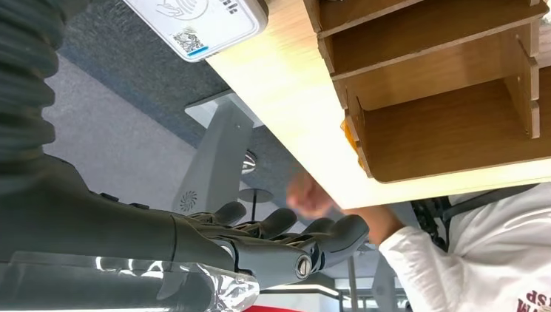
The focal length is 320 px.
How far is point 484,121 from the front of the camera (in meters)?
0.208

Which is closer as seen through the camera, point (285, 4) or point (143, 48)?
point (285, 4)

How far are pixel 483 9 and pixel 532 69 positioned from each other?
40 mm

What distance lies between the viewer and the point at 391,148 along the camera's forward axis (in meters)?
0.228

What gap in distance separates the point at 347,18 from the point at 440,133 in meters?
0.104

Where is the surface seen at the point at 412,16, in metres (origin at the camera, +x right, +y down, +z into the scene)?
(0.078, -0.080, 0.182)

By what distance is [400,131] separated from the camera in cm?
23.1

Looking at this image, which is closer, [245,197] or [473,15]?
[473,15]

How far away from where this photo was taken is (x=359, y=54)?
0.187 meters

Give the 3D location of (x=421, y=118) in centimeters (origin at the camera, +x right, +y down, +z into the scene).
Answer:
(10.4, -2.7, 22.8)

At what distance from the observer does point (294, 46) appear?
0.299 metres

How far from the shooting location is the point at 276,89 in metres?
0.350

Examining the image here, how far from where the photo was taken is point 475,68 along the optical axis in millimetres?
213

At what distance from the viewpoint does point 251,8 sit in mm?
232

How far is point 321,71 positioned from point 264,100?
0.075 meters

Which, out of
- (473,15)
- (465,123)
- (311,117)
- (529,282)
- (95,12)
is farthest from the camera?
(95,12)

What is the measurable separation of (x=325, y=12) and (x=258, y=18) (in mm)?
76

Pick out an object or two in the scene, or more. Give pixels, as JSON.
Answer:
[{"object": "fist", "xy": [309, 194]}]
